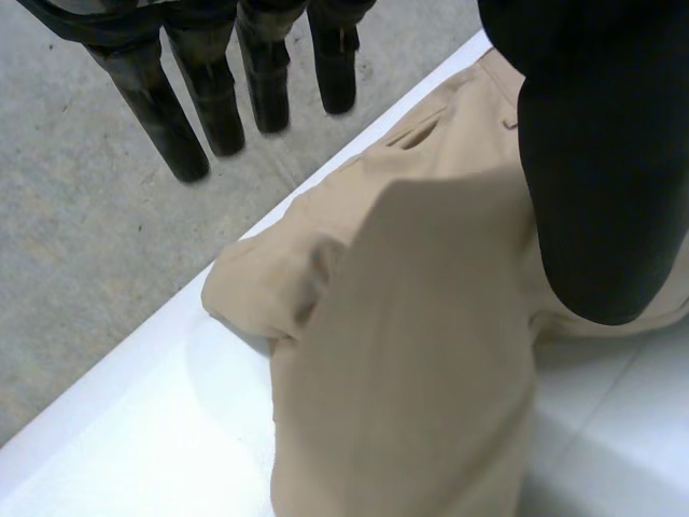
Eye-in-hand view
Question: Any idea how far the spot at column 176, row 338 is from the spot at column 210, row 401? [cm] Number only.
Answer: 16.1

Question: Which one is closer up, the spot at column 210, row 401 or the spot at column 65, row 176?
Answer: spot at column 210, row 401

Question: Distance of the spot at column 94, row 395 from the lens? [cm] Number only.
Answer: 48.3

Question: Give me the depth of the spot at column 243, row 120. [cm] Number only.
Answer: 60.5

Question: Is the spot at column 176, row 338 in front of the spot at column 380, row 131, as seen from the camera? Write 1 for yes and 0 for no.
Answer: 1

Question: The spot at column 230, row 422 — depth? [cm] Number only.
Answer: 29.4

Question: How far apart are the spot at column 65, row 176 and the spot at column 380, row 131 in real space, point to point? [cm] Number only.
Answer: 42.7

